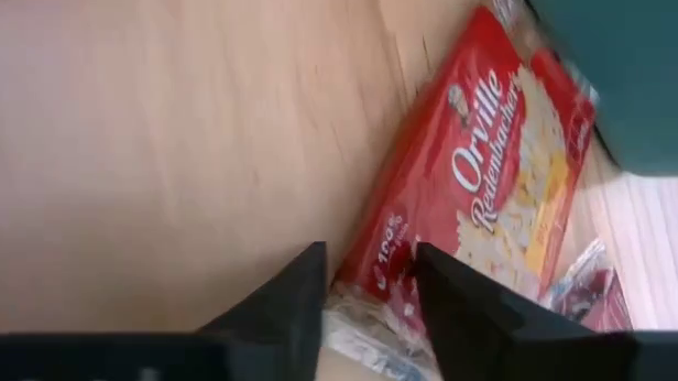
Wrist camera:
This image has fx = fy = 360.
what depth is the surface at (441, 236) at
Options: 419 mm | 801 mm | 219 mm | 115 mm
115 mm
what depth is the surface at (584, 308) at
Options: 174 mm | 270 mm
174 mm
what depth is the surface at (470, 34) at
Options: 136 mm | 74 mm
136 mm
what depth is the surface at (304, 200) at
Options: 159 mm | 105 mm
105 mm
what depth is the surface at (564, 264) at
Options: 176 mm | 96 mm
176 mm
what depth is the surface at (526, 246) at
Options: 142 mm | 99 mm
142 mm
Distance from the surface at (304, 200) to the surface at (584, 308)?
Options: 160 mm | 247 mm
160 mm
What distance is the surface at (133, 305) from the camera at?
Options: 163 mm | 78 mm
78 mm
